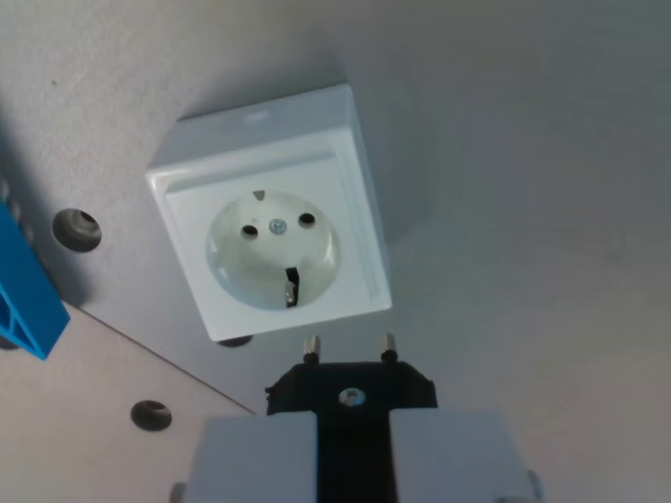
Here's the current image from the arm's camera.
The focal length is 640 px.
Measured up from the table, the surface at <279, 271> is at 35mm.
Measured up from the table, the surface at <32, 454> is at 0mm.
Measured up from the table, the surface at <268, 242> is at 33mm.
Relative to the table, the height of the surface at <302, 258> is 34mm.
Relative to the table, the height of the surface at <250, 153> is 46mm.
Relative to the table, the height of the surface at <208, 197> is 50mm.
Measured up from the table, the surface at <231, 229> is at 37mm.
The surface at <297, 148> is 47mm above the table.
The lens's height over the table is 220mm.
